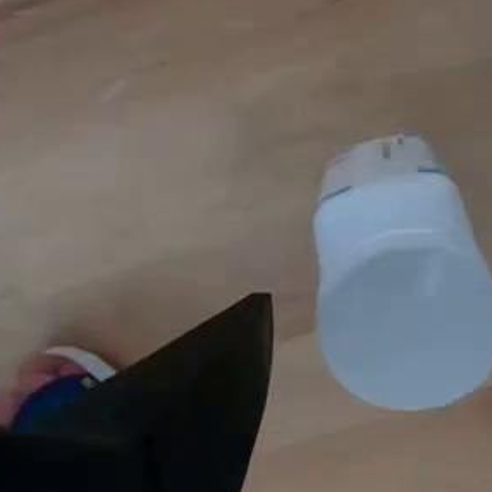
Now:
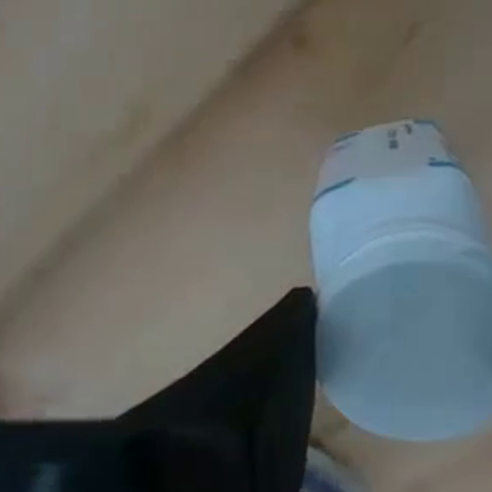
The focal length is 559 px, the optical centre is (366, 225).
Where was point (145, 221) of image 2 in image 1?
[34, 27]
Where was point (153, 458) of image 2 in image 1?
on the gripper
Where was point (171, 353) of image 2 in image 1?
out of view
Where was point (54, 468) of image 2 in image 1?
on the gripper
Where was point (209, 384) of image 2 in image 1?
on the gripper
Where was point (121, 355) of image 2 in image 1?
out of view
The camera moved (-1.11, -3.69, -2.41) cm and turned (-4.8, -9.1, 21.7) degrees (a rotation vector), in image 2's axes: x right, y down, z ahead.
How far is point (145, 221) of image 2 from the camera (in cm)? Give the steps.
Same point in image 1: (34, 27)
Lens distortion: small
With the camera's turn undone = (34, 27) rotated by (4.8, 9.1, -21.7) degrees = (84, 107)
Parallax in y = 107 − 221 = -114 px
Pixels from centre = 107 − 225 = -118 px
Depth = (focal length × move down − pixels from centre × move ahead) / parallax = (559 × (-3.69) − (-118) × (-2.41)) / (-114) = (-2062.71 − 284.38) / (-114) = -2347.09 / (-114) = 20.6 cm
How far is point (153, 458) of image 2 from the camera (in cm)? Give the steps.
Same point in image 1: it moves with the camera, so can't triangulate
Estimated depth ≈ 4.0 cm
